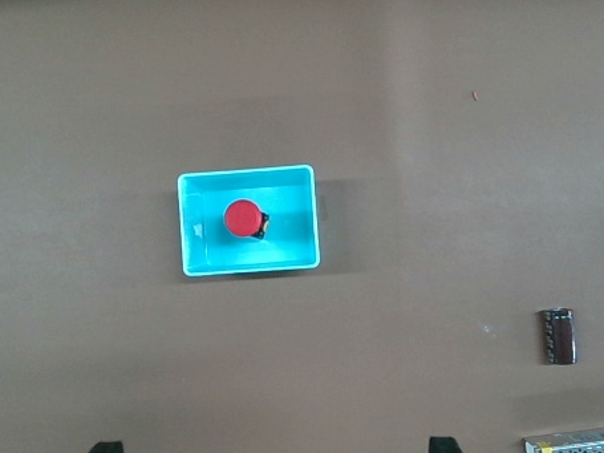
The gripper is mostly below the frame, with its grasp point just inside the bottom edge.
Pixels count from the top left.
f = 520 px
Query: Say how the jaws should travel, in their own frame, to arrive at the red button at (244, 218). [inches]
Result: Left 2.4 inches, up 2.7 inches, forward 15.2 inches
